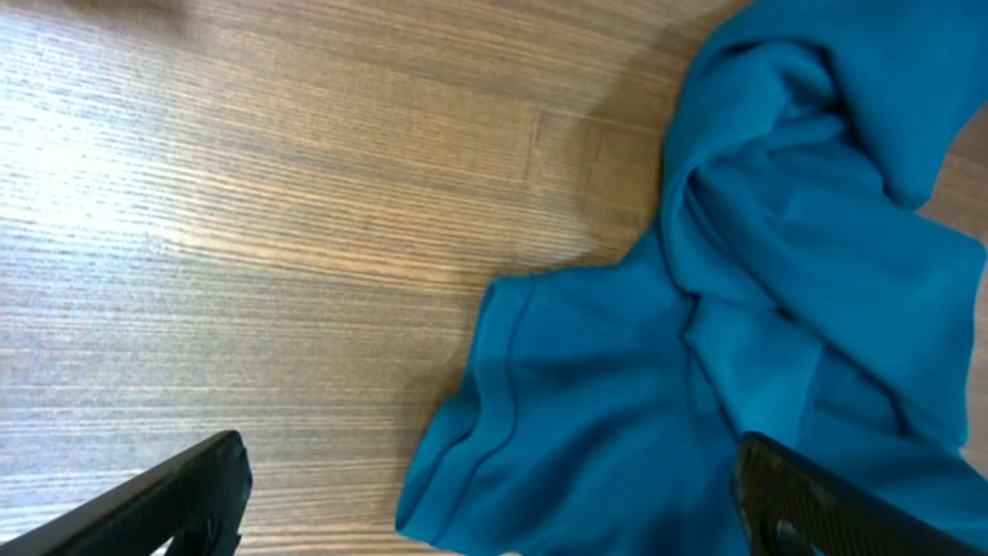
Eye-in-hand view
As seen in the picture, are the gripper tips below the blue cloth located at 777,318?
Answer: yes
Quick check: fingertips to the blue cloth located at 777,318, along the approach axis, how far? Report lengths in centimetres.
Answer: 17.4 cm
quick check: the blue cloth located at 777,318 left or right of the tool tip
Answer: right
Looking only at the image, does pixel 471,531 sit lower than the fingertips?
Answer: yes
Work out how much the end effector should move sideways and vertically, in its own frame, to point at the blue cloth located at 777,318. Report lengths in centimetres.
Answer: 16.1 cm right / 7.3 cm down
